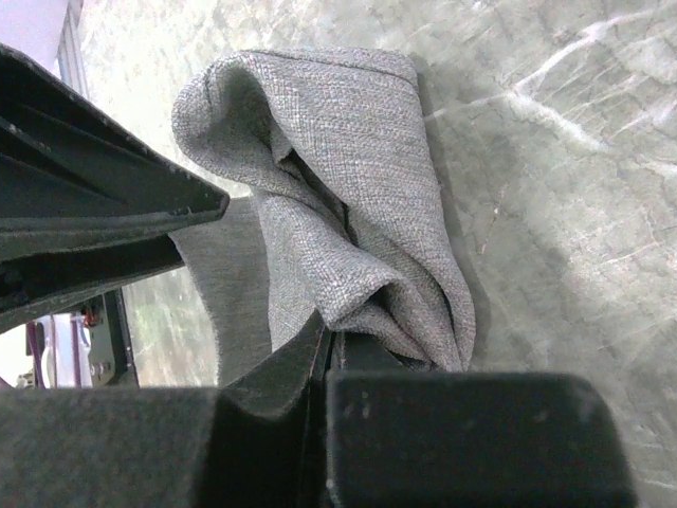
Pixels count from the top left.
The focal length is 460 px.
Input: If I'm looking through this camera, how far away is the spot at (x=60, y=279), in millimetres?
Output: Roughly 155 millimetres from the viewpoint.
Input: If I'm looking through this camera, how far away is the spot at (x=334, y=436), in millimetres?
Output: Roughly 31 millimetres from the viewpoint.
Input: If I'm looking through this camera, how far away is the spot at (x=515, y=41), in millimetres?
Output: Roughly 119 millimetres from the viewpoint.
